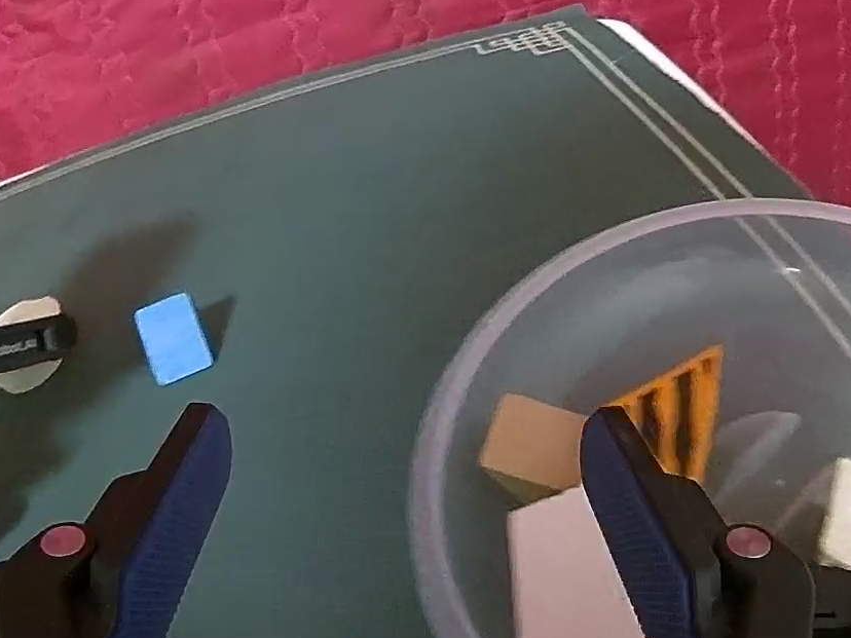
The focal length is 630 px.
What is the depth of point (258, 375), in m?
0.276
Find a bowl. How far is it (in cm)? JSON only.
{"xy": [842, 319], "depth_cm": 20.7}
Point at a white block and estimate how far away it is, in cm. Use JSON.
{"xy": [580, 633], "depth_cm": 12.4}
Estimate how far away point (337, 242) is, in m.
0.344
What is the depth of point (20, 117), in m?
0.591
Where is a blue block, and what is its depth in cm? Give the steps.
Position in the image: (169, 328)
Opposite edges: (159, 301), (186, 376)
Apparent size = √((186 − 159)² + (376 − 301)²) = 80 px
Real size ≈ 3.8 cm
Distance = focal length × real size / apparent size = 630 × 3.8 / 80 = 29.9 cm
